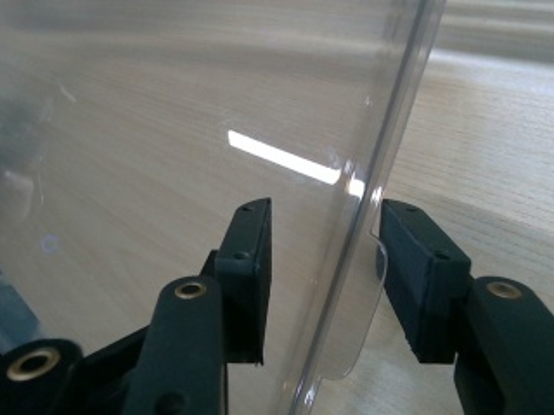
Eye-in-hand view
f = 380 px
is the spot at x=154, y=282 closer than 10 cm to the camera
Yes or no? no
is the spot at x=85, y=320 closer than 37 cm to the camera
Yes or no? yes
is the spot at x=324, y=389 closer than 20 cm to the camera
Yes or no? yes
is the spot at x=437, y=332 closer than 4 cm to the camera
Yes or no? no
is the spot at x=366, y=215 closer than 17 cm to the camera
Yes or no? yes
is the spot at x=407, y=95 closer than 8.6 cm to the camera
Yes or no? no
